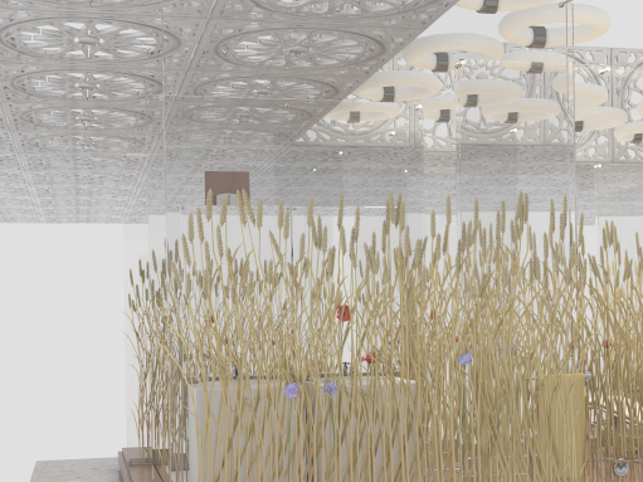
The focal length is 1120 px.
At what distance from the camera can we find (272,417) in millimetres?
4586

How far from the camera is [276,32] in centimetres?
471

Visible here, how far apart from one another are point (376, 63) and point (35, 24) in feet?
7.40

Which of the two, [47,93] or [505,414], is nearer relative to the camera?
[505,414]

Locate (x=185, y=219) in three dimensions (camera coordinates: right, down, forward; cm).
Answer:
(-55, -8, 458)

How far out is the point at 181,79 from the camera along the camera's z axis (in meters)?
4.62

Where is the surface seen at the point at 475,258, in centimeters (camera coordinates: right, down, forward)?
(67, 8, 482)

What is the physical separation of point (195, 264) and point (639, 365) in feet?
9.77

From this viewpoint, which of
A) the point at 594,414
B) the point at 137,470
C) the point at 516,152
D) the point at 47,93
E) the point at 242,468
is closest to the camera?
the point at 242,468

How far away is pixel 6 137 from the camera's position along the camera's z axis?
384 inches

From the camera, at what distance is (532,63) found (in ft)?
16.2

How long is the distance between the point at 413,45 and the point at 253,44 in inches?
27.1

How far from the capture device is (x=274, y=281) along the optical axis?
463cm

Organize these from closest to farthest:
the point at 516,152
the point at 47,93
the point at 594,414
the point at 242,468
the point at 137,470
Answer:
the point at 242,468 < the point at 516,152 < the point at 594,414 < the point at 47,93 < the point at 137,470

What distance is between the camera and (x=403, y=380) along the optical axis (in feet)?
15.5

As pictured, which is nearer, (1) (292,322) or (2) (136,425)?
(1) (292,322)

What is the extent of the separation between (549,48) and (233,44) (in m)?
1.40

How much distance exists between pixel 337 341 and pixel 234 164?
85 cm

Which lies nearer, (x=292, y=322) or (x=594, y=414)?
(x=292, y=322)

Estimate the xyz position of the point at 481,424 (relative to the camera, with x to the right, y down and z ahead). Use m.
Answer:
(0.69, 0.80, 4.78)

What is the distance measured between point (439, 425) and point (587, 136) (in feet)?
7.68

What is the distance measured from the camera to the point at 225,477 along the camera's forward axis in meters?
4.53

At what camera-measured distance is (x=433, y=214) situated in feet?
15.7
